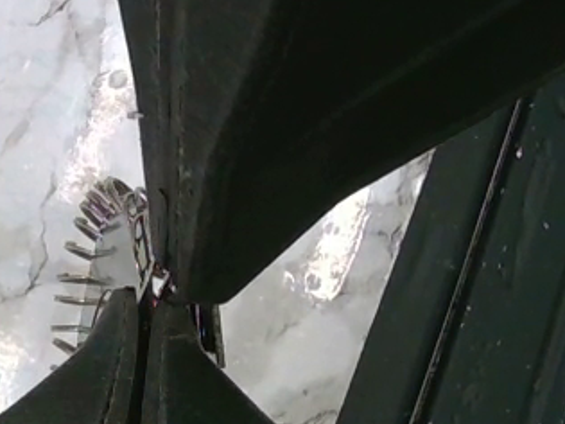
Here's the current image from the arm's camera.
The image puts the spot at 2,185 at a depth of 0.300 metres.
The camera depth at the spot at 504,218 is 0.354 metres.
The spot at 354,88 lies at roughly 0.087 metres from the camera.
Between the spot at 122,313 and the spot at 528,320, the one lying at greater depth is the spot at 528,320.
The spot at 15,173 lies at roughly 0.302 metres from the camera.
The spot at 372,114 is at a depth of 0.103 metres.
The actual distance between the spot at 2,185 and the spot at 122,313 is close to 0.202 metres.
The Euclidean distance from the spot at 15,173 to the spot at 354,88 measures 0.251 metres.
